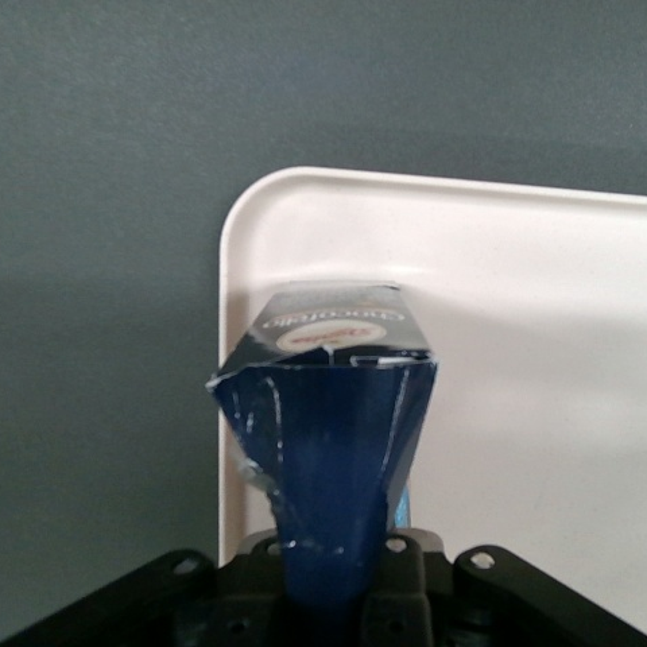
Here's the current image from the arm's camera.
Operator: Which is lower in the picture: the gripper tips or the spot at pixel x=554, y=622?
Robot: the spot at pixel x=554, y=622
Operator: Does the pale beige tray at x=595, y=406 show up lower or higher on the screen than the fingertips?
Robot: higher
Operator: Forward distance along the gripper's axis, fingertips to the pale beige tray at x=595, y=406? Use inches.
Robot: 2.2 in
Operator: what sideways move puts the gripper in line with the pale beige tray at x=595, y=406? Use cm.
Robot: right 10.1 cm
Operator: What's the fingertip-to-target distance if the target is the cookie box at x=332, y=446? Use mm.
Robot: 73 mm
